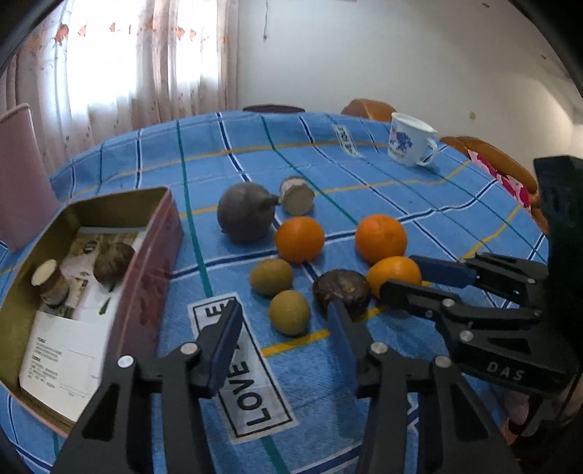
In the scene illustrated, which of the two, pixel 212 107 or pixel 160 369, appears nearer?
pixel 160 369

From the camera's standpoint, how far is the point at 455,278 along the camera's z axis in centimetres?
12.6

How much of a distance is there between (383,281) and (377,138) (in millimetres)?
423

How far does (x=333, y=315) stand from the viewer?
0.10m

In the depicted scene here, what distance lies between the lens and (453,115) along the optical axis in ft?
5.77

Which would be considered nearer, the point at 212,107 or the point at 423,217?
the point at 423,217

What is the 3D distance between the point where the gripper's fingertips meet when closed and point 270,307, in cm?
0.9

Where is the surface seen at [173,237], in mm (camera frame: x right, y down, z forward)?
(-93, -10, 169)

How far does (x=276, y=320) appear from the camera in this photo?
12.6cm

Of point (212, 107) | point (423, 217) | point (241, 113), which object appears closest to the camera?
point (423, 217)

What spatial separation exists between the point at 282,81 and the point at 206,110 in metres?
0.94

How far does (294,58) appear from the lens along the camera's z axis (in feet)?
5.65

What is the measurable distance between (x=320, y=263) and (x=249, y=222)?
6.5 cm

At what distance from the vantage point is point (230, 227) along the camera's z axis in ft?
0.56

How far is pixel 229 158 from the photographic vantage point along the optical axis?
32.4cm

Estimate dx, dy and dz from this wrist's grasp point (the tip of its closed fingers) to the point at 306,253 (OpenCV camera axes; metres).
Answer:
(0.016, -0.032, 0.036)

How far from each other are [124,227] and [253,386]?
7.95 inches

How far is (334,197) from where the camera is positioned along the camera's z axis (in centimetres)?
25.6

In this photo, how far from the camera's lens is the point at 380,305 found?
0.493 feet

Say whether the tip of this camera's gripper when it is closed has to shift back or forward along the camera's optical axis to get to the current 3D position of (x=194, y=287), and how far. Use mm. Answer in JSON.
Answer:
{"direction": "forward", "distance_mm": 21}

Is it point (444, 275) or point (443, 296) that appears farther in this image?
point (444, 275)

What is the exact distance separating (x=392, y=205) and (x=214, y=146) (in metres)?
0.29

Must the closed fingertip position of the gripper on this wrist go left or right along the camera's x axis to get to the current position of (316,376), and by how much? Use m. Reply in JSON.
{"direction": "right", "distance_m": 0.018}

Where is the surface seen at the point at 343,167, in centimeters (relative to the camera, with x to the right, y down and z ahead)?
(9.4, -13.1, 33.1)

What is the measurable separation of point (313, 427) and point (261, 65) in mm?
2715

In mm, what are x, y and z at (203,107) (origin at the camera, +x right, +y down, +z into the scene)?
(-723, -1263, 1595)

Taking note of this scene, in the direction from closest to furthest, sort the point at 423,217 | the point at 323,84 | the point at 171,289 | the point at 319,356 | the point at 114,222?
the point at 319,356 → the point at 171,289 → the point at 114,222 → the point at 423,217 → the point at 323,84
